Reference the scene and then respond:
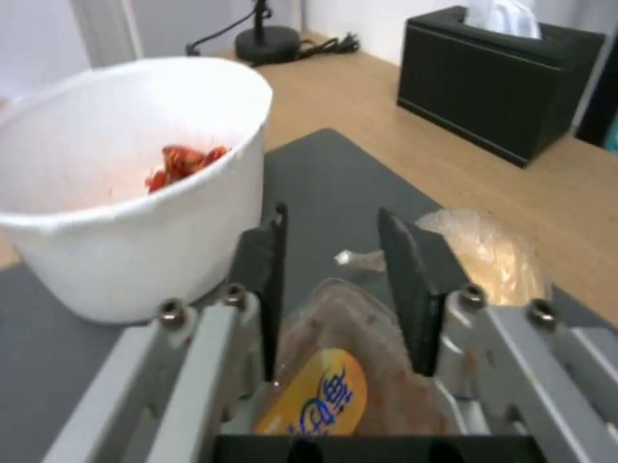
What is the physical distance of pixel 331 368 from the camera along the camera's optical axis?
20.1cm

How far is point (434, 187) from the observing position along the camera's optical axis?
13.83 inches

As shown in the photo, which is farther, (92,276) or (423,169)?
(423,169)

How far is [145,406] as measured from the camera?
67 millimetres

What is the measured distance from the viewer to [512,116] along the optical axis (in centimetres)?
36.3

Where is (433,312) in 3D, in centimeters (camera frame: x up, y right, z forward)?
(-1.6, 3.3, 8.6)

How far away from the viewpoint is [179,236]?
0.219 meters

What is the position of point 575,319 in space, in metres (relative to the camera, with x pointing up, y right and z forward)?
(-0.047, 0.195, 0.231)

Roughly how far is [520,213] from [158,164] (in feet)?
1.302

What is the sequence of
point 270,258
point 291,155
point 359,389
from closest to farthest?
point 270,258 → point 359,389 → point 291,155

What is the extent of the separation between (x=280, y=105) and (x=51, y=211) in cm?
32.7

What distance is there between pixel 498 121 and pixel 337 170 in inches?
7.90

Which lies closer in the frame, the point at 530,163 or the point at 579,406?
the point at 579,406

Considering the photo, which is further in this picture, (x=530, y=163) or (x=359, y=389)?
(x=530, y=163)

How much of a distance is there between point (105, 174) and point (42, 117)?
2.51 inches

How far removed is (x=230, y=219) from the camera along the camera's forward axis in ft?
0.817

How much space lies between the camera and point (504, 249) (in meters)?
0.200

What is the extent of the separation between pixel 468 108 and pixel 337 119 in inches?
6.97

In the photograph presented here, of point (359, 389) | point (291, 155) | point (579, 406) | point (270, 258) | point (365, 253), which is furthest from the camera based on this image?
point (291, 155)

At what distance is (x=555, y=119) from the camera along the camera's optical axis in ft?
1.187

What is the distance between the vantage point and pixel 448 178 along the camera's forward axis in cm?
36.2

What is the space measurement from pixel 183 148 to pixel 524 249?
1.089 ft

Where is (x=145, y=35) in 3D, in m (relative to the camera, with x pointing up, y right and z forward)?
(0.380, -0.424, 0.793)
